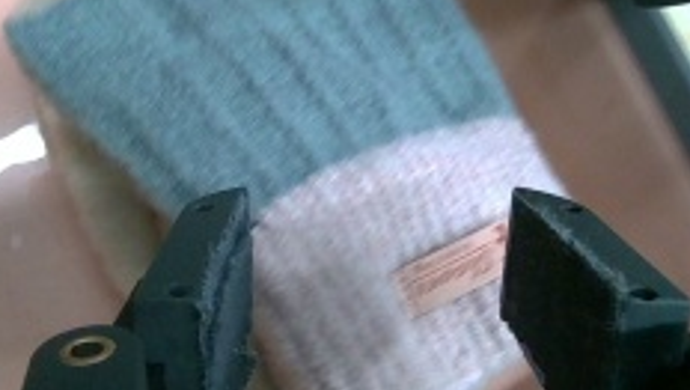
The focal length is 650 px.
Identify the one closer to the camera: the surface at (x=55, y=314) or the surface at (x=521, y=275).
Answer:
surface at (x=521, y=275)
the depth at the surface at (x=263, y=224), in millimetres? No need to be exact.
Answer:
126
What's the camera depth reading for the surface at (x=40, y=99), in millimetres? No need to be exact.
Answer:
188
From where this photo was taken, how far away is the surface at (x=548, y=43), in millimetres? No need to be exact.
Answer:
200
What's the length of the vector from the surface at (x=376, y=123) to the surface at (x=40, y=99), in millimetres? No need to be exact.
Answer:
107
